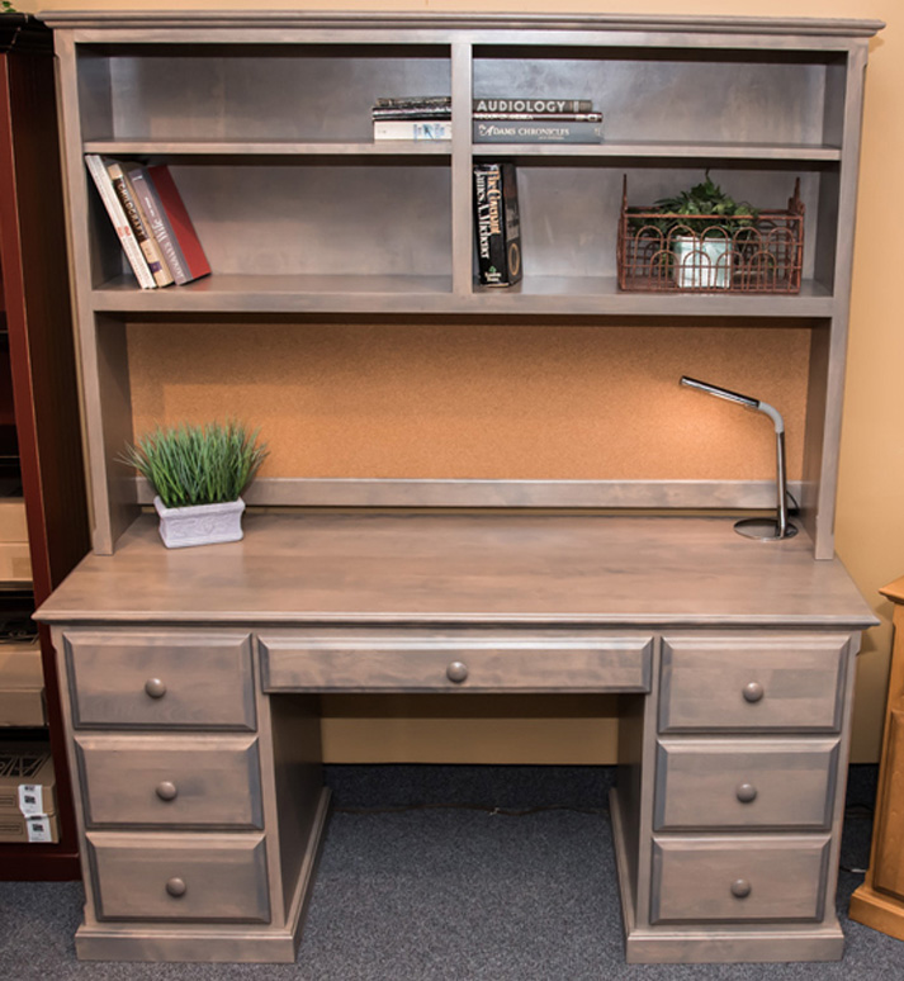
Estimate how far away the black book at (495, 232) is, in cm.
226.8
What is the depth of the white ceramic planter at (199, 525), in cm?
241.0
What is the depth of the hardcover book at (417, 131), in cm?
218.4
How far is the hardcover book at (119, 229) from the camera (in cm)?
224.2
